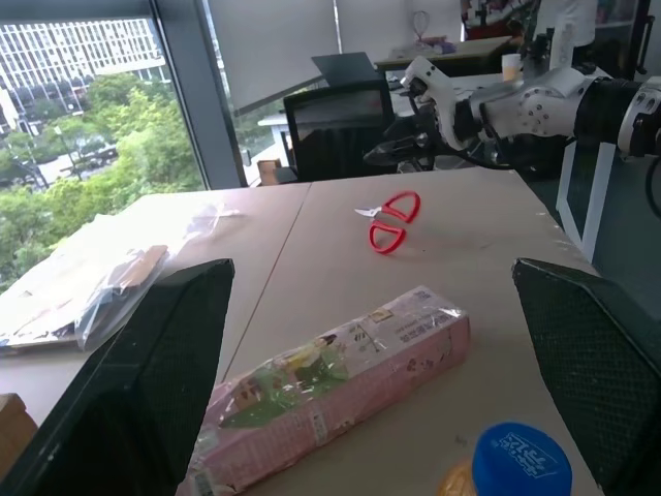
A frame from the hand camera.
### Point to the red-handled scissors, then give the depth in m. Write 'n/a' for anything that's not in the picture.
[383, 227], 0.54 metres

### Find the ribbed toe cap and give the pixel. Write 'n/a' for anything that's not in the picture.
n/a

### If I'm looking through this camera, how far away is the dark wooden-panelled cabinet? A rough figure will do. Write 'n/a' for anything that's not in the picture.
n/a

